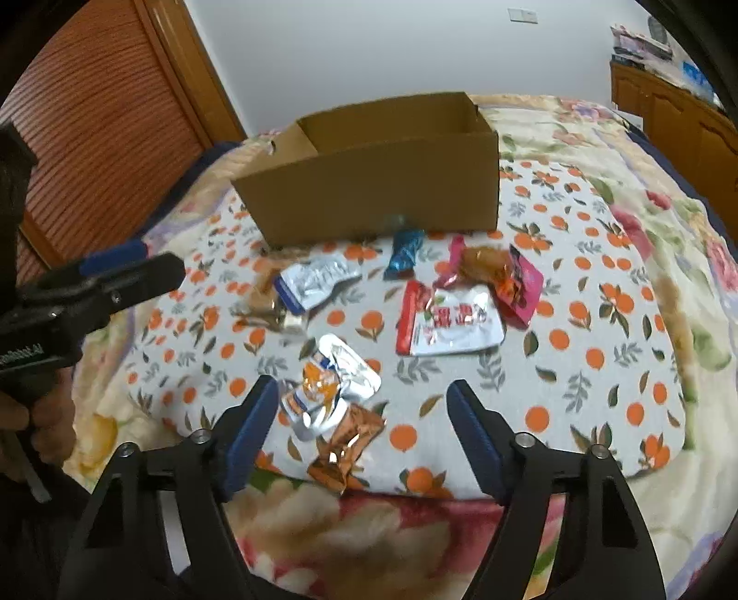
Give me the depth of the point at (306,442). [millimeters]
Roughly 212 millimeters from the viewpoint.

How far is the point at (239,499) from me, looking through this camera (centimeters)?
The point at (239,499) sits about 21.6 centimeters away.

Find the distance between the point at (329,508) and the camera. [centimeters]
Somewhere near 20.2 centimeters.

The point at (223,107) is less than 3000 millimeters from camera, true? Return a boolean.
true

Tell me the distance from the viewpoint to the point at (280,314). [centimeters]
Maybe 29.1 centimeters.

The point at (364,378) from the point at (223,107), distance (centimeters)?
Roughly 209.9 centimeters.

